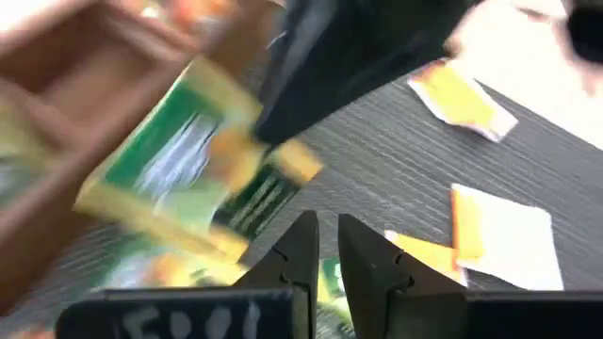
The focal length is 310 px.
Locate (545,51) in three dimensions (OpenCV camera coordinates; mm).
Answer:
(279, -140, 348)

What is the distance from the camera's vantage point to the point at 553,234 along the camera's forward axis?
240mm

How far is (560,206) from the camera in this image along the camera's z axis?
25.4 cm

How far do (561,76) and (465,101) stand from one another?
158 mm

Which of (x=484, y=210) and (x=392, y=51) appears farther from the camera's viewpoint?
(x=484, y=210)

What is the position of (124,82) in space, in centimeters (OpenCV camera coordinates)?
(-11.8, -5.9, 19.8)

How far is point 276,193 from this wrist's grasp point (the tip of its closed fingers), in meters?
0.037

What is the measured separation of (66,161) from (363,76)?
13.4 cm

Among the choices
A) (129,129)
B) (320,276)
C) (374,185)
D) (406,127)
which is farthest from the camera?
(406,127)

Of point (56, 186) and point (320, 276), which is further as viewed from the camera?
point (320, 276)

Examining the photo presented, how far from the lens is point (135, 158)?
111 mm

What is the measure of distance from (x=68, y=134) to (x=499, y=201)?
0.282m

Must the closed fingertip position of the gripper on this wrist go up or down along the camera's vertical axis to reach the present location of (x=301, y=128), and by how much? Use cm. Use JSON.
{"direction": "up", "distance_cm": 3.7}

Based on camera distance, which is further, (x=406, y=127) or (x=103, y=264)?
(x=406, y=127)

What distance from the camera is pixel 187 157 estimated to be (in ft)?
0.387

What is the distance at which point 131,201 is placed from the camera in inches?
4.47

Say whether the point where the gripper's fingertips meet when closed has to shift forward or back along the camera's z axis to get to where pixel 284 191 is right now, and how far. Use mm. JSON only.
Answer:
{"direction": "forward", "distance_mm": 30}

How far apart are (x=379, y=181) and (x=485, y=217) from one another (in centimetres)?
8.6

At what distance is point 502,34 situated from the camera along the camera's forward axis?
34.3 cm

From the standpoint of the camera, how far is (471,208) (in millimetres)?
227

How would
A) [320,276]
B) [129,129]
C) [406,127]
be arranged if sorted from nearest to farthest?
[129,129], [320,276], [406,127]

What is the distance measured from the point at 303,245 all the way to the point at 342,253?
23 millimetres

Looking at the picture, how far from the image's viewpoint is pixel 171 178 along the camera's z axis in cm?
11.7

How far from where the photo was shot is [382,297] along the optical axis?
65 millimetres

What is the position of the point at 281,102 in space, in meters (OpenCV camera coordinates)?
(-0.009, -0.026, 0.113)

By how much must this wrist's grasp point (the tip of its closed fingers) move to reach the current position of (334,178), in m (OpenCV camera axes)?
(0.011, -0.015, 0.105)

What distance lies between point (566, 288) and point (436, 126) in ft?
0.499
